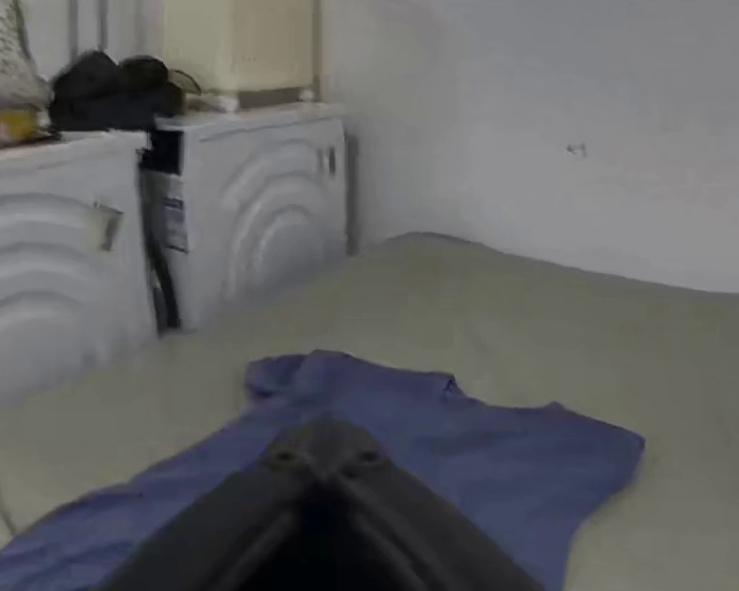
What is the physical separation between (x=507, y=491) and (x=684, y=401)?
0.322 m

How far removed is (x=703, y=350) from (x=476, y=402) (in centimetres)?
42.8

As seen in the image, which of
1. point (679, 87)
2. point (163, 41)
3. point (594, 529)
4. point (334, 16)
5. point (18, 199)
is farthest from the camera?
point (334, 16)

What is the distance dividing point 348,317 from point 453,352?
0.688 ft

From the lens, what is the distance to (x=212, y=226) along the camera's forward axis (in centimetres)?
103.7

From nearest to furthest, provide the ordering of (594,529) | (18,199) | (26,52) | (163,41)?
(594,529) < (18,199) < (26,52) < (163,41)

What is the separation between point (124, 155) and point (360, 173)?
830mm

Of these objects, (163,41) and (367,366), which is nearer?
(367,366)

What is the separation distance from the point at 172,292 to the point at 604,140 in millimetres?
1019

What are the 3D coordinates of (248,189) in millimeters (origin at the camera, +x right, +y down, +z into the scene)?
(-254, -220, 1102)

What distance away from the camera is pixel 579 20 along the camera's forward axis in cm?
107.7

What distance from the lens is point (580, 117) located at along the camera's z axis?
1.159 meters

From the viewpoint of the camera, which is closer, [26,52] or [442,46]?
[26,52]

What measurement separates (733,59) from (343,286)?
0.974m

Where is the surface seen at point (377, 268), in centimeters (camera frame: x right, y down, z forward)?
(1.8, -5.7, 117.7)

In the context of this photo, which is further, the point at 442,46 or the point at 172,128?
the point at 442,46

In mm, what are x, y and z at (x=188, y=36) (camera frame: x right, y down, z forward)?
(-447, -629, 1174)

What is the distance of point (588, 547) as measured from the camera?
47.3 cm

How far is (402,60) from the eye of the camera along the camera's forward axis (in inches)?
53.48

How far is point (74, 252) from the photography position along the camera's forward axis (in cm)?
79.1

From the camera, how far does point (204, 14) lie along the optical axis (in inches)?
44.45

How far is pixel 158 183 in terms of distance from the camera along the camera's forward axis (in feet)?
3.205

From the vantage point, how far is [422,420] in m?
0.670
